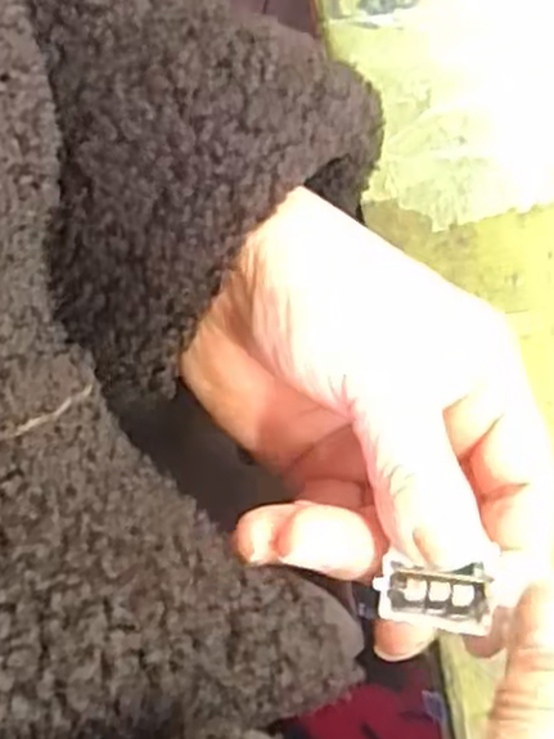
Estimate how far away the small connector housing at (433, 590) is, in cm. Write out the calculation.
Opposite edges: (373, 589), (492, 603)
Actual size ≈ 2.7 cm
Size in pixels = √((492 − 373)² + (603 − 589)²) = 120 px
Focal length ≈ 900 px
Depth = focal length × actual size / size in pixels = 900 × 2.7 / 120 = 20.2 cm
